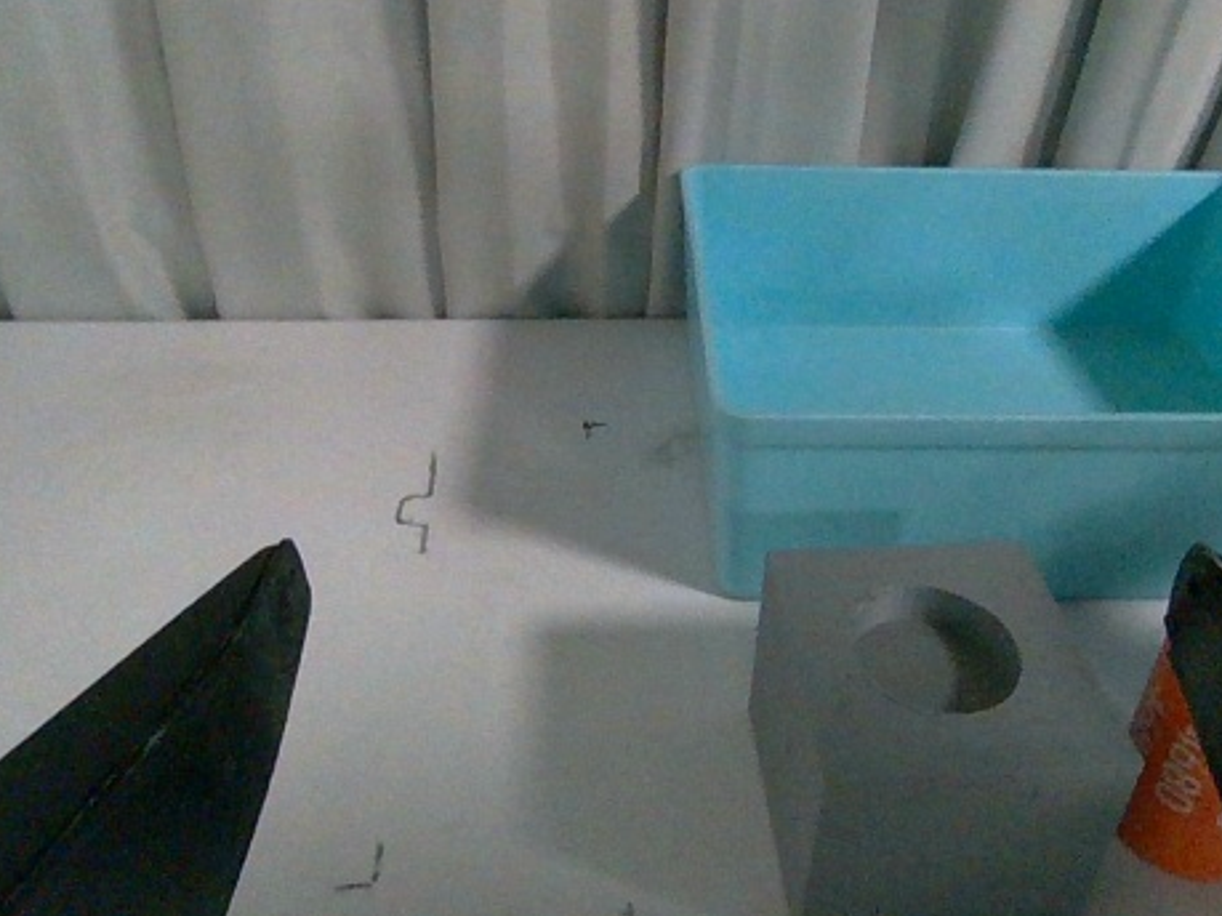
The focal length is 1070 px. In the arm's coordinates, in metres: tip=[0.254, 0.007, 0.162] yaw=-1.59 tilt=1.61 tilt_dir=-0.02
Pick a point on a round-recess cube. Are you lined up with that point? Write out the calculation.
Round-recess cube: pixel (927, 770)
Going straight down, the gripper lands: below the image
Gap right in the image ≈ 0.081 m
Gap up in the image ≈ 0.116 m
Image right, in the arm's axes = (cos(yaw), sin(yaw)) = (cos(-1.59), sin(-1.59)) = (-0.019, -1.000)
Image up, in the arm's axes = (-sin(yaw), cos(yaw)) = (1.000, -0.019)
Move = gap right · image right + gap up · image up = 0.081 · (-0.019, -1.000) + 0.116 · (1.000, -0.019) = (0.114, -0.083) m
Goal = tip + move = (0.254, 0.007) + (0.114, -0.083) = (0.368, -0.076) m
Length of the move = √(0.114² + (-0.083)²) = 0.141 m
Lined up (within 0.02 m)? 0.141 ≥ 0.02, so no
